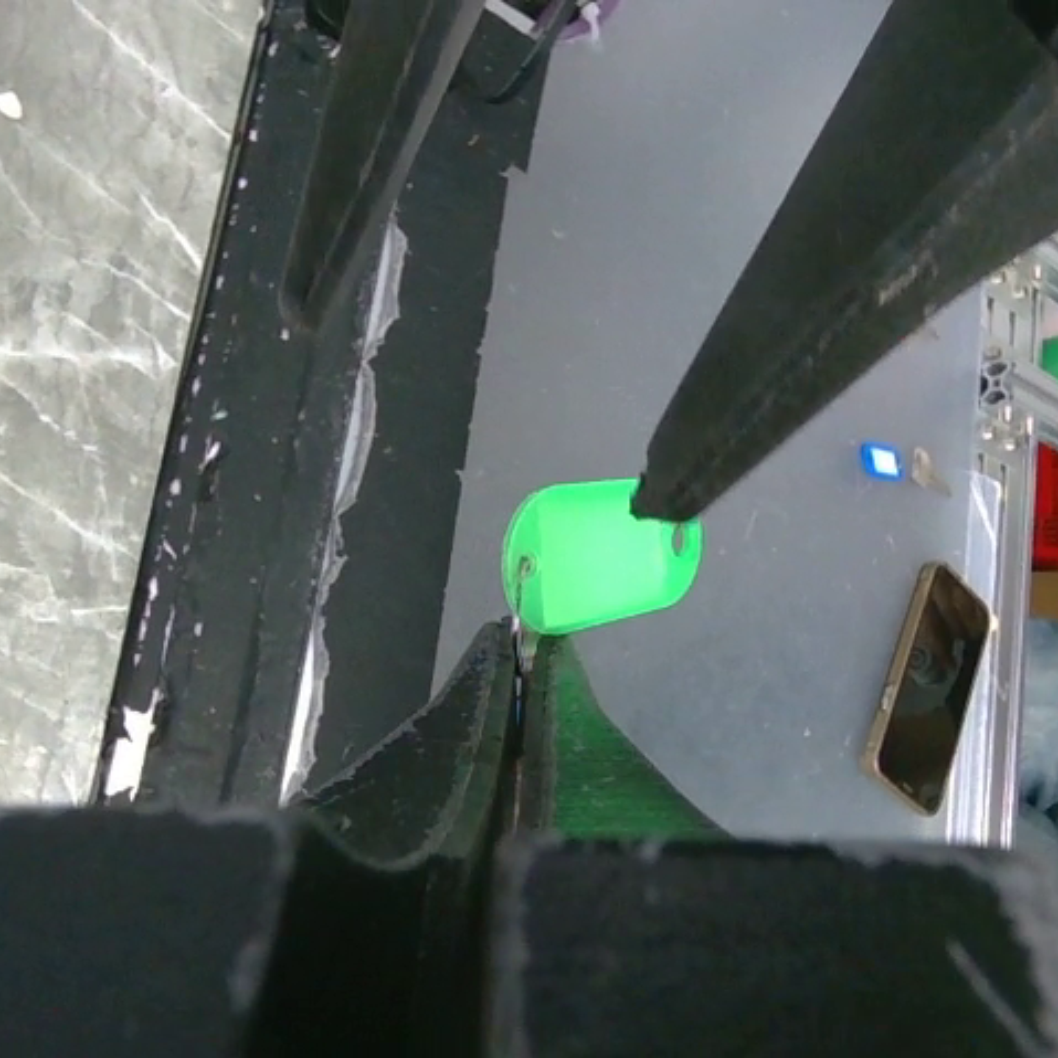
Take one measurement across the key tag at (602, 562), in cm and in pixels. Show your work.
Actual span: about 2.1 cm
Endpoints: (596, 483), (608, 622)
Span in the image = sqrt((608 - 596)^2 + (622 - 483)^2) = 140 px
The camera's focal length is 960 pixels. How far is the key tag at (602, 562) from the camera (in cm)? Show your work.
Depth = focal length * actual span / span in the image = 960 * 2.1 / 140 = 14.4 cm
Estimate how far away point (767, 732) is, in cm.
51.7
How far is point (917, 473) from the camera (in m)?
0.612
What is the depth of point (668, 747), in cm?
47.6
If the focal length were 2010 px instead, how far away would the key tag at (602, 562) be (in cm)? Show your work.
Depth = focal length * actual span / span in the image = 2010 * 2.1 / 140 = 30.1 cm
